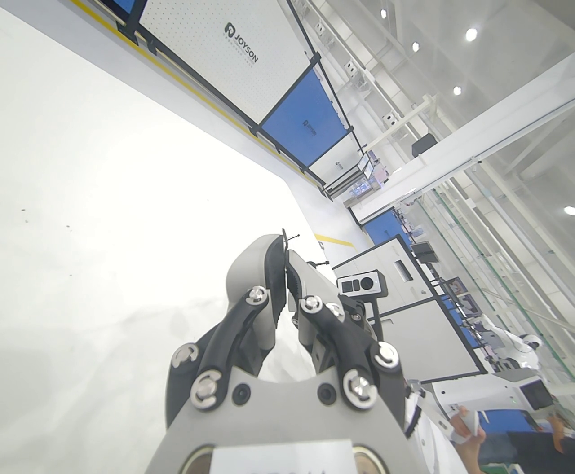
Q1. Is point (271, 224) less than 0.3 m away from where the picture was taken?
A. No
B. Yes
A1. A

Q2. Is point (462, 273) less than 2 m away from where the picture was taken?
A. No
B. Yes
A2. A

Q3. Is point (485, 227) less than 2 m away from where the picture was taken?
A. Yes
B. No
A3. B

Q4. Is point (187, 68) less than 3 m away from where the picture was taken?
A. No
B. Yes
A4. B

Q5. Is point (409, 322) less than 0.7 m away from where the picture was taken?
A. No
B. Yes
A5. A

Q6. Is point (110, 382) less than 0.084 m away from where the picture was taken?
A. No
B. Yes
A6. A

